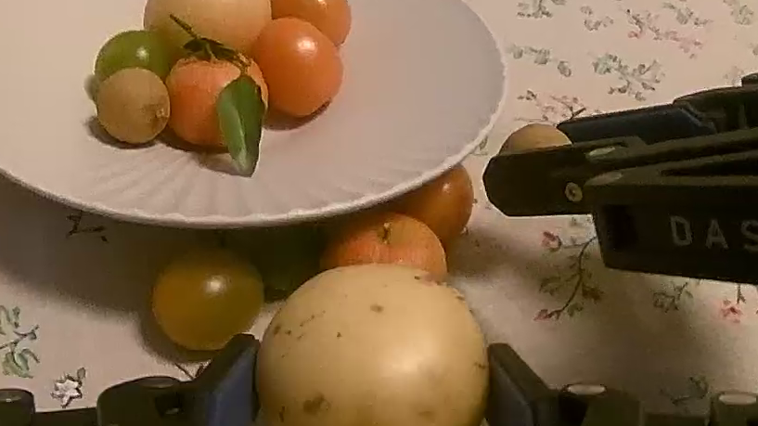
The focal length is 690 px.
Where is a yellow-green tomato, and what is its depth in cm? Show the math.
Pixel: (208, 299)
Edge pixels: (158, 332), (253, 265)
Apparent size = √((253 - 158)² + (332 - 265)²) = 116 px
True size ≈ 3.3 cm
Distance from the camera = focal length × true size / apparent size = 690 × 3.3 / 116 = 19.6 cm
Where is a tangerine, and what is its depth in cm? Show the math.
Pixel: (384, 243)
Edge pixels: (336, 238), (445, 249)
Apparent size = √((445 - 336)² + (249 - 238)²) = 110 px
True size ≈ 3.2 cm
Distance from the camera = focal length × true size / apparent size = 690 × 3.2 / 110 = 20.1 cm
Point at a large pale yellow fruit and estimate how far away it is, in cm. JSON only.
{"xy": [375, 373], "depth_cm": 12.6}
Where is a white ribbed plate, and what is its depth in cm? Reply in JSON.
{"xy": [22, 136], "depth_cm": 20.0}
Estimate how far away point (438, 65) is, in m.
0.271
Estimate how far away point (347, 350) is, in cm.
12.9
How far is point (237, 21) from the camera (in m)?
0.255
